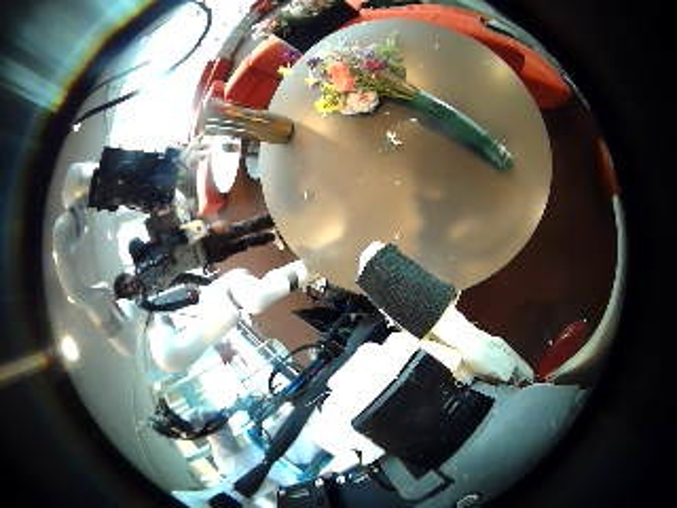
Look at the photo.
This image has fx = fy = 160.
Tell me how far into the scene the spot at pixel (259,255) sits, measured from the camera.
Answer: About 233.0 centimetres
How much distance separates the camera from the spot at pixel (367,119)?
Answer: About 31.2 centimetres
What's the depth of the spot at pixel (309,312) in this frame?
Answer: About 59.3 centimetres
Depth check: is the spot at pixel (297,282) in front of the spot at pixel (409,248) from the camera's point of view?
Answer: No
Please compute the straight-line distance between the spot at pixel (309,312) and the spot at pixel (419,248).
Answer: About 45.8 centimetres
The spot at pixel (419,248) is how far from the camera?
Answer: About 32.9 centimetres
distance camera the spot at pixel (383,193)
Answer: About 34.5 centimetres
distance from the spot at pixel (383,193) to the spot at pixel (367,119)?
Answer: About 19.1 centimetres
